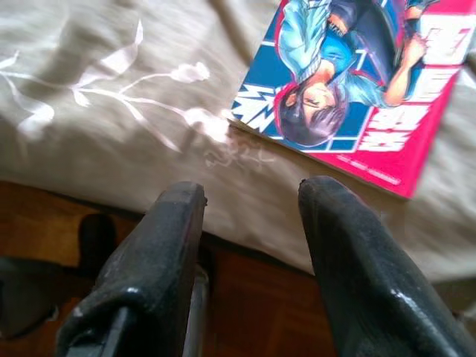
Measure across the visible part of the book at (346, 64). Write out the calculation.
Actual size ≈ 14.8 cm
Opposite edges: (265, 33), (447, 103)
Apparent size = sqrt((447 - 265)^2 + (103 - 33)^2) = 195 px
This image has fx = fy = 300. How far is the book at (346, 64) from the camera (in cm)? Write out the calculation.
Depth = focal length * actual size / apparent size = 300 * 14.8 / 195 = 22.8 cm
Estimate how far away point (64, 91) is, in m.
0.233
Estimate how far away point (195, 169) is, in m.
0.241
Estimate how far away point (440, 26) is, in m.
0.233
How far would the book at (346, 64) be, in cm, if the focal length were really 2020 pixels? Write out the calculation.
Depth = focal length * actual size / apparent size = 2020 * 14.8 / 195 = 153.3 cm
